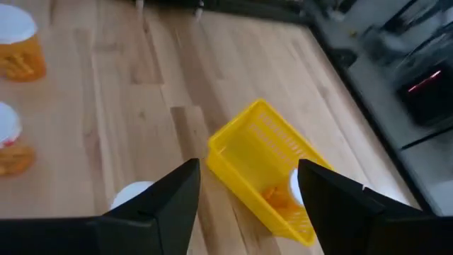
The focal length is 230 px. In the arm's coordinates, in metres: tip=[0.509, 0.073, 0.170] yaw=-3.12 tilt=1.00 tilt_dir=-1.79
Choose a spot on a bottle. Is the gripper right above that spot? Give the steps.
Bottle: at (16, 151)
Where the gripper would land: (183, 231)
Offset right in the image ~ -0.156 m
Offset up in the image ~ 0.046 m
Image right, in the arm's axes = (cos(yaw), sin(yaw)) = (cos(-3.12), sin(-3.12)) = (-1.000, -0.022)
Image up, in the arm's axes = (-sin(yaw), cos(yaw)) = (0.022, -1.000)
Move = offset right * image right + offset up * image up = -0.156 * (-1.000, -0.022) + 0.046 * (0.022, -1.000) = (0.157, -0.043) m
Goal = tip + move = (0.509, 0.073) + (0.157, -0.043) = (0.666, 0.030) m
Distance to move = sqrt(0.157**2 + (-0.043)**2) = 0.163 m
Lined up (within 0.02 m)? 0.163 >= 0.02, so no
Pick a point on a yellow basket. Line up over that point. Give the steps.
Yellow basket: at (258, 147)
Where the gripper would land: (183, 231)
Offset right in the image ~ 0.097 m
Offset up in the image ~ 0.120 m
Image right, in the arm's axes = (cos(yaw), sin(yaw)) = (cos(-3.12), sin(-3.12)) = (-1.000, -0.022)
Image up, in the arm's axes = (-sin(yaw), cos(yaw)) = (0.022, -1.000)
Move = offset right * image right + offset up * image up = 0.097 * (-1.000, -0.022) + 0.120 * (0.022, -1.000) = (-0.094, -0.122) m
Goal = tip + move = (0.509, 0.073) + (-0.094, -0.122) = (0.415, -0.049) m
Distance to move = sqrt((-0.094)**2 + (-0.122)**2) = 0.154 m
Lined up already (within 0.02 m)? 0.154 >= 0.02, so no
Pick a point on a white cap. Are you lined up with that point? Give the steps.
White cap: at (18, 25)
Where the gripper would land: (183, 231)
Offset right in the image ~ -0.190 m
Offset up in the image ~ 0.154 m
Image right, in the arm's axes = (cos(yaw), sin(yaw)) = (cos(-3.12), sin(-3.12)) = (-1.000, -0.022)
Image up, in the arm's axes = (-sin(yaw), cos(yaw)) = (0.022, -1.000)
Move = offset right * image right + offset up * image up = -0.190 * (-1.000, -0.022) + 0.154 * (0.022, -1.000) = (0.193, -0.150) m
Goal = tip + move = (0.509, 0.073) + (0.193, -0.150) = (0.702, -0.077) m
Distance to move = sqrt(0.193**2 + (-0.150)**2) = 0.244 m
Lined up (within 0.02 m)? 0.244 >= 0.02, so no
